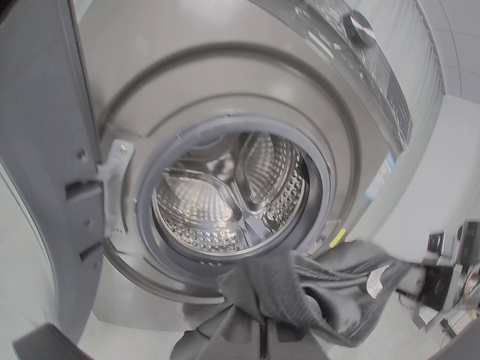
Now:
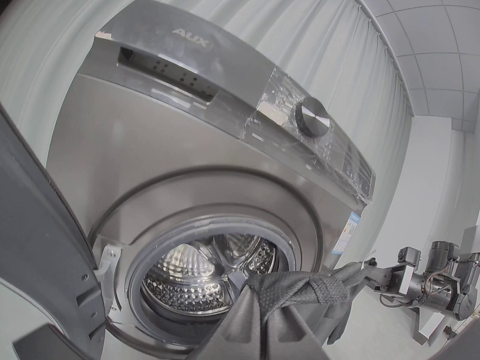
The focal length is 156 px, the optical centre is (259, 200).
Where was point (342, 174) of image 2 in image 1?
[386, 100]
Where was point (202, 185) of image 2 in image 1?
[240, 69]
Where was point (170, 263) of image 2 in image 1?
[187, 204]
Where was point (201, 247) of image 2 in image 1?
[221, 186]
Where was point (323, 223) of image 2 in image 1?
[363, 150]
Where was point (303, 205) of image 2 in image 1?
[345, 123]
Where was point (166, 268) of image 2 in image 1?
[182, 208]
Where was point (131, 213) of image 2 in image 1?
[150, 95]
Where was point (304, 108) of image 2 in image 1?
[352, 18]
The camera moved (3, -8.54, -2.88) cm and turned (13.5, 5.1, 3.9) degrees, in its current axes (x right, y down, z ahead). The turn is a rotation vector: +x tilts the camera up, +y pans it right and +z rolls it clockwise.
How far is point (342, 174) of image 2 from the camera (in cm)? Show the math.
Same point in image 1: (386, 100)
Lens distortion: too large to triangulate
Estimated depth: about 27.4 cm
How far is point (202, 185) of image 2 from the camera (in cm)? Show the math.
Same point in image 1: (240, 69)
Lens distortion: too large to triangulate
Estimated depth: about 19.2 cm
